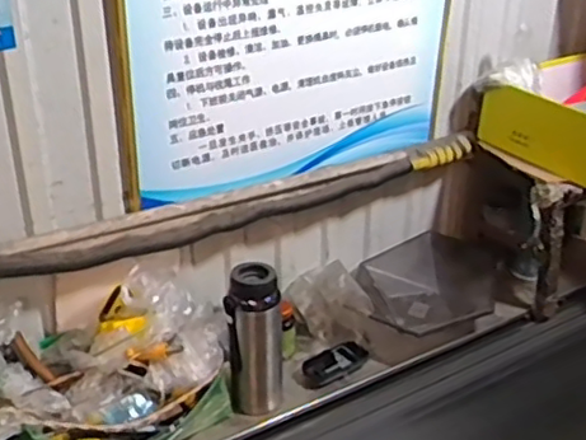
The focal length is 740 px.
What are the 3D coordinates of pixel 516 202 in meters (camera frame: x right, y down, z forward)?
(0.385, -0.030, 1.295)

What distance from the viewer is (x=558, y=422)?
1.098 meters

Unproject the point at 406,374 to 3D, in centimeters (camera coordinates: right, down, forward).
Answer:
(18.2, 24.9, 120.1)

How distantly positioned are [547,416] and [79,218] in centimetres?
74.1

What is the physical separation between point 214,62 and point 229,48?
3.0 centimetres

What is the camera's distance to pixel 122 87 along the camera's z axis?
999 mm

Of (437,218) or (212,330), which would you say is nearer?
(212,330)

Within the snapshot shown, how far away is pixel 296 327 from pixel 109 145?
0.425m

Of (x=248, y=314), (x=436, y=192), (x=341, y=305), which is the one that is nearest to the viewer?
(x=248, y=314)

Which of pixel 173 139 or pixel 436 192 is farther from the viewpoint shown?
pixel 436 192

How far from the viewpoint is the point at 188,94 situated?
3.442 feet

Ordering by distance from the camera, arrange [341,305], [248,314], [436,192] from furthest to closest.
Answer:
[436,192] → [341,305] → [248,314]

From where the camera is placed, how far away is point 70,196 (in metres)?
1.024

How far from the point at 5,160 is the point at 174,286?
0.987 ft

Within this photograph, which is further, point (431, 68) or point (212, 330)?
point (431, 68)

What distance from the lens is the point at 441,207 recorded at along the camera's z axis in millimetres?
1353

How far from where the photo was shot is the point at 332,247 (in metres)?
1.309

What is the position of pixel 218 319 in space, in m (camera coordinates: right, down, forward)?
(-0.110, 0.146, 1.082)

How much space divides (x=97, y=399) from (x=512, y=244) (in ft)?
2.441

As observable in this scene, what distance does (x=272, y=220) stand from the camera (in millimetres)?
1199

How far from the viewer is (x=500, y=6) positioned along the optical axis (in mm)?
1207

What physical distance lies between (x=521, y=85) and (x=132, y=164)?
25.10 inches

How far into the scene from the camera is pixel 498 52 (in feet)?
4.094
